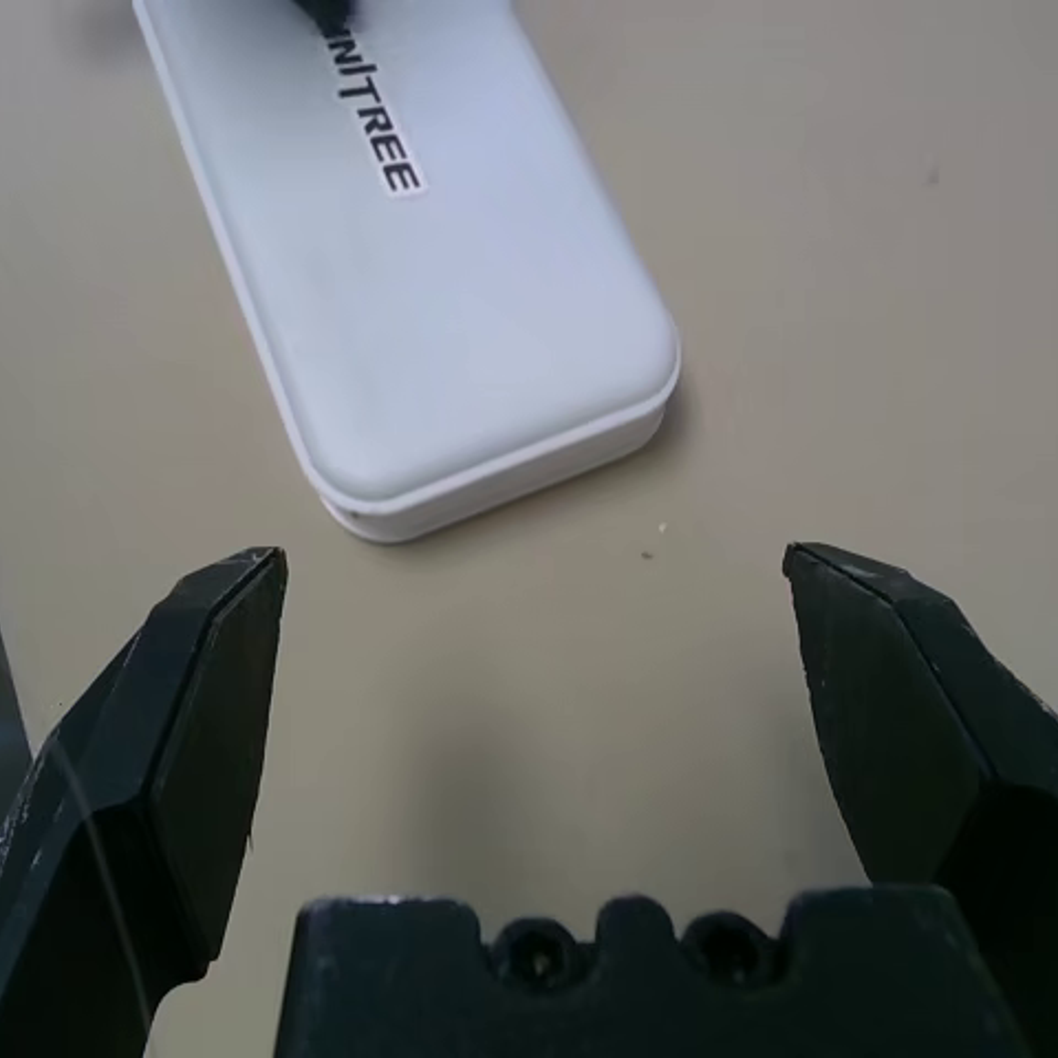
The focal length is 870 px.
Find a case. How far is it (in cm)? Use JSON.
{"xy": [439, 285], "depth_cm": 19.2}
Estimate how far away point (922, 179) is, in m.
0.227
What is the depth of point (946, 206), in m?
0.225
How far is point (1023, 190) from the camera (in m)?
0.226
